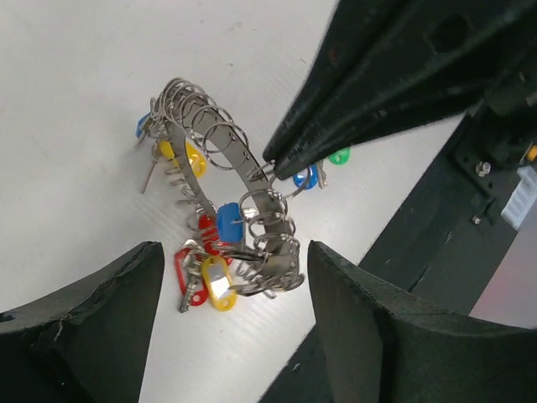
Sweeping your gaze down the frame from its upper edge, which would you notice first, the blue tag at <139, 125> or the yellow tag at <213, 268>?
the blue tag

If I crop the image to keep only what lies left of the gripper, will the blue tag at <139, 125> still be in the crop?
yes

